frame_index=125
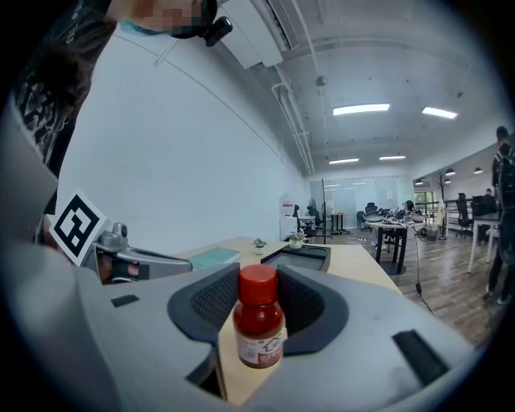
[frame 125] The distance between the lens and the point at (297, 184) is 4302 mm.
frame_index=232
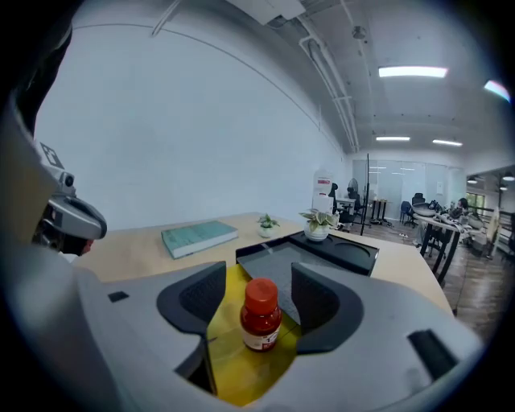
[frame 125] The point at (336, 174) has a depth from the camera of 4985 mm.
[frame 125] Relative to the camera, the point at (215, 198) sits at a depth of 1002 mm.
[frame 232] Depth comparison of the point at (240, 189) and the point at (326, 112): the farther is the point at (326, 112).
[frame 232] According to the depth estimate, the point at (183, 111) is 574 mm from the camera.
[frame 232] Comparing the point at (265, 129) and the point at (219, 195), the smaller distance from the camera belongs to the point at (219, 195).
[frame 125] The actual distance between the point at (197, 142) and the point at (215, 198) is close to 482 mm.
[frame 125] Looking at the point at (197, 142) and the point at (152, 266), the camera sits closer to the point at (152, 266).
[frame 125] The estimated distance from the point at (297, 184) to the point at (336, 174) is 2346 mm.
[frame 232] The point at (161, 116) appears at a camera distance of 496 mm.
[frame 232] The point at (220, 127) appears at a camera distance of 766 mm.
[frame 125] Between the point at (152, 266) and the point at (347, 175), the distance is 6387 mm.
